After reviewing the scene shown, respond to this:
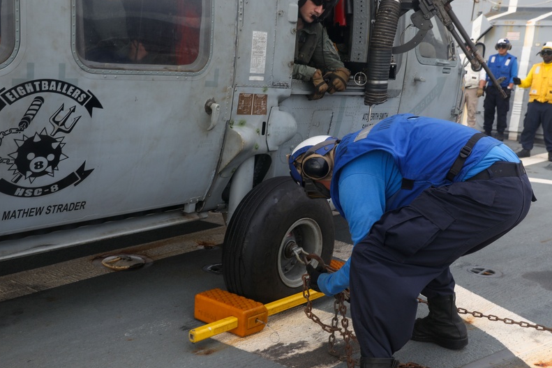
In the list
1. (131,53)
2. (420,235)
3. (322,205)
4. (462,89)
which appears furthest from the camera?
(462,89)

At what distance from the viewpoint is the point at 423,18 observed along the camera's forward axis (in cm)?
481

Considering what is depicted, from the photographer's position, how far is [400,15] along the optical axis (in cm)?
460

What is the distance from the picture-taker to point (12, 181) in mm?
3182

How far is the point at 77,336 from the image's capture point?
372cm

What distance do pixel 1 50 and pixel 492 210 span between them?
2.28 meters

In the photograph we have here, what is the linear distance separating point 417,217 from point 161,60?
159cm

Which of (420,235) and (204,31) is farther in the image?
(204,31)

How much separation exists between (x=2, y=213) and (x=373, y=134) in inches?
70.1

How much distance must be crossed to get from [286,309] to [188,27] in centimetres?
175

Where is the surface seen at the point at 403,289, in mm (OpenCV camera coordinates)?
(565, 468, 2936)

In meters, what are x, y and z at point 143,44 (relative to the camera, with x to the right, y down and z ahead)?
(-0.68, -0.71, 3.47)

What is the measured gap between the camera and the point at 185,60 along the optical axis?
3.65 m

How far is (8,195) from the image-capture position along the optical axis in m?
3.19

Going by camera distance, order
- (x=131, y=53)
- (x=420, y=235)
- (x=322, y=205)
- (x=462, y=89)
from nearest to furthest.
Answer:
1. (x=420, y=235)
2. (x=131, y=53)
3. (x=322, y=205)
4. (x=462, y=89)

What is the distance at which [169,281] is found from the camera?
15.0 ft

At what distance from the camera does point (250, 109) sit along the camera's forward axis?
4.02m

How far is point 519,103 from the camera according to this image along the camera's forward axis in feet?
39.3

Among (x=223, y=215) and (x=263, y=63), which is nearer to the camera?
(x=263, y=63)

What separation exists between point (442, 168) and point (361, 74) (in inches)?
70.4

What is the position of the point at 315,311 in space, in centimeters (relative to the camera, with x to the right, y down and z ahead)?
(25, 81, 423)

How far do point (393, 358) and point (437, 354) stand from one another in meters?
0.81

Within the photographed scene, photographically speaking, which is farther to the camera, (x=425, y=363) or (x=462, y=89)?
(x=462, y=89)
